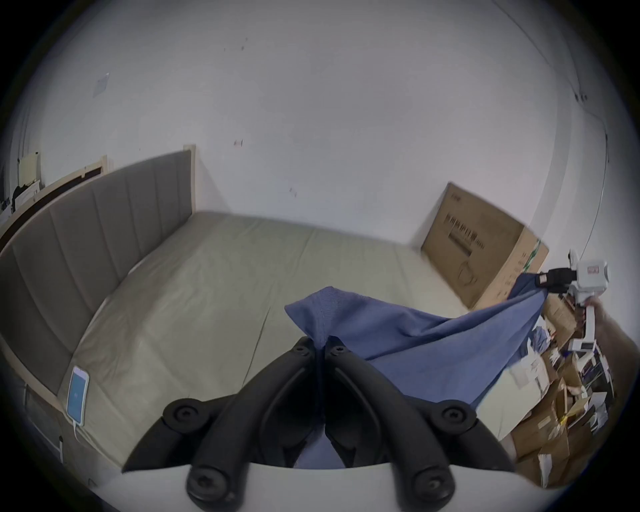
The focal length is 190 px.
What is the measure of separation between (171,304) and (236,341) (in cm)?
23.9

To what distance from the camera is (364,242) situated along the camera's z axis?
1045mm

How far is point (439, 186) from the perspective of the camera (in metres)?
0.994

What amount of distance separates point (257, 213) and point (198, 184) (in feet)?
1.320

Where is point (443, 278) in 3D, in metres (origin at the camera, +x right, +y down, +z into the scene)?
(0.700, 0.123, 0.930)

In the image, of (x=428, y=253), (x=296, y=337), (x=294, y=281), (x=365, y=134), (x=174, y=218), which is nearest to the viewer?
(x=296, y=337)

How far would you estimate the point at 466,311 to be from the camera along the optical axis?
2.368ft

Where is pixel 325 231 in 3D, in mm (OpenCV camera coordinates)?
(27, -145, 1057)

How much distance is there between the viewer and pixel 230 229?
0.846m

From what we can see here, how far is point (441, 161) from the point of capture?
35.53 inches

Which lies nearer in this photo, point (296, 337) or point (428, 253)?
point (296, 337)

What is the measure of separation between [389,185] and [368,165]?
173 mm

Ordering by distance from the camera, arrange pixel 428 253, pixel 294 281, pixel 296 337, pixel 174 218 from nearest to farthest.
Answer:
pixel 296 337 < pixel 294 281 < pixel 174 218 < pixel 428 253

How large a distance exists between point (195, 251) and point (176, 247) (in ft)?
0.327

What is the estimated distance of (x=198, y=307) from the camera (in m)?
0.458

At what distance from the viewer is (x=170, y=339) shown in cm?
34.8

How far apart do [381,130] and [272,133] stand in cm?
56.0

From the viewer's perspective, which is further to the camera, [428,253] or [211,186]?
[428,253]

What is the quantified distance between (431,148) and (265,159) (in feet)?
3.086

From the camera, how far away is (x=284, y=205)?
40.12 inches

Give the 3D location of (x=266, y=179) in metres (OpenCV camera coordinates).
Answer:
(-0.289, -0.413, 0.930)

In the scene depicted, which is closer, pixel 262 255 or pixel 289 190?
pixel 262 255

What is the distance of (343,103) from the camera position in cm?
73.3
